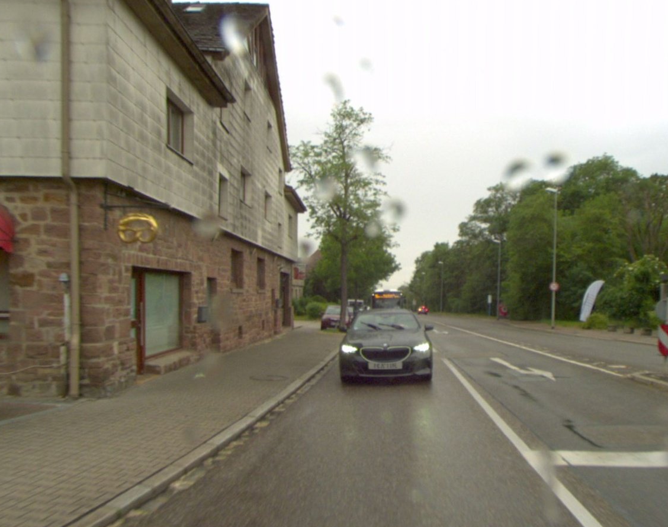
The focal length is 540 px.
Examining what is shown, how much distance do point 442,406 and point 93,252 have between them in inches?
231

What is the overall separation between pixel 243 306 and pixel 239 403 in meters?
9.14

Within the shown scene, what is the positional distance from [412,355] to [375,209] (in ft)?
50.9

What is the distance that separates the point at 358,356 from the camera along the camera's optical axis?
1016 cm

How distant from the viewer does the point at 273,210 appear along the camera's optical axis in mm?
22319

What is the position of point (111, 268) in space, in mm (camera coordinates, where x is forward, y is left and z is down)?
(8813, 3442, 116)

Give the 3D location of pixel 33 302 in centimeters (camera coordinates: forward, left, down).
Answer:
(828, 435, 61)

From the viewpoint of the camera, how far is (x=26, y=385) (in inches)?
320

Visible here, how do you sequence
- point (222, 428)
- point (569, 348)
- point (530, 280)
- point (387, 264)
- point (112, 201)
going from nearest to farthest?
point (222, 428), point (112, 201), point (569, 348), point (530, 280), point (387, 264)

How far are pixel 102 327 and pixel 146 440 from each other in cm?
262

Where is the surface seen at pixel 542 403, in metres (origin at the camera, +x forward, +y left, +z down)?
(8.61, -3.53, 2.35)

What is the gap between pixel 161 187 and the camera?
10.2m

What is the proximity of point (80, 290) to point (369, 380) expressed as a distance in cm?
514

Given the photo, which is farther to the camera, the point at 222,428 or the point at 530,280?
the point at 530,280

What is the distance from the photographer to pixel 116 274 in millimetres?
8973

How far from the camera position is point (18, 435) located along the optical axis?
259 inches

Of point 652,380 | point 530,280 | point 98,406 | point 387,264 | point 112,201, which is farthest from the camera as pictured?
point 387,264

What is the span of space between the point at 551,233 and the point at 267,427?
46137 millimetres

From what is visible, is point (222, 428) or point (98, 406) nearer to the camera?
point (222, 428)

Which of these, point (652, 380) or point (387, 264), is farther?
point (387, 264)

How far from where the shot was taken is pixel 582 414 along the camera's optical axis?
7651 mm

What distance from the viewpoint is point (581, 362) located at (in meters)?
14.2

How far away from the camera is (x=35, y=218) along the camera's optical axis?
27.4 ft
